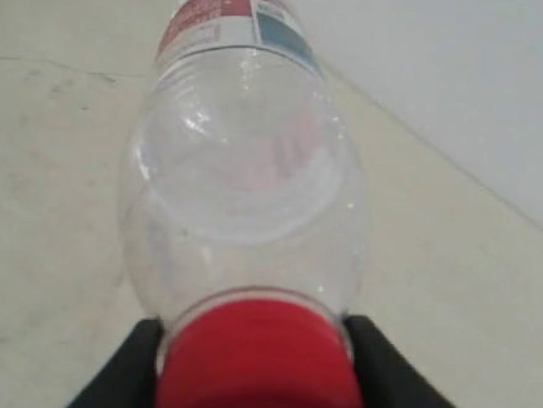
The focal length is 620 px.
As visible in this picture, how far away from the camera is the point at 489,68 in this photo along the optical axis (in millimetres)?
390

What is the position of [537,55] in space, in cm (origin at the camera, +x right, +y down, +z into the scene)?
(15.8, -8.8, 37.4)

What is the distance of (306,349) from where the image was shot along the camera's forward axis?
0.089 metres

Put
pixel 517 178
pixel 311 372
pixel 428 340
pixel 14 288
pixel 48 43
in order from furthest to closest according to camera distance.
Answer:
pixel 517 178
pixel 428 340
pixel 48 43
pixel 14 288
pixel 311 372

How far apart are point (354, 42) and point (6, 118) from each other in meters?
0.224

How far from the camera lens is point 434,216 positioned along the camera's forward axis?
0.427 metres

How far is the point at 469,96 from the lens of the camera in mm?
410

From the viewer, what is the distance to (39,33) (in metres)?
0.313

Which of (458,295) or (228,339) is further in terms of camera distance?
(458,295)

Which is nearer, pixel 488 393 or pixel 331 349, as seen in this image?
pixel 331 349

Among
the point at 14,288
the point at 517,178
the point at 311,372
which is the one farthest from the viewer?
the point at 517,178

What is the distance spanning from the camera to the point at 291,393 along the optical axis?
0.085m

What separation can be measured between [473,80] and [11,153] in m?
0.281

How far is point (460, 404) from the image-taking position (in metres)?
0.366

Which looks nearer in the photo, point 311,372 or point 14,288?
point 311,372

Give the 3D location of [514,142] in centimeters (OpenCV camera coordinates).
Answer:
(16.6, -4.2, 42.9)

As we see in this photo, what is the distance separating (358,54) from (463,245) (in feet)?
0.489

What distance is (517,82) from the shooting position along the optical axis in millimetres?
392

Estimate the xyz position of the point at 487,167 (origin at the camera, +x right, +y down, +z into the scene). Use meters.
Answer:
(0.156, -0.026, 0.454)

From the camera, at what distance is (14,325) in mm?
249

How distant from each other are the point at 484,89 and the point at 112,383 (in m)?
0.364

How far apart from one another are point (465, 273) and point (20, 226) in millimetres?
287
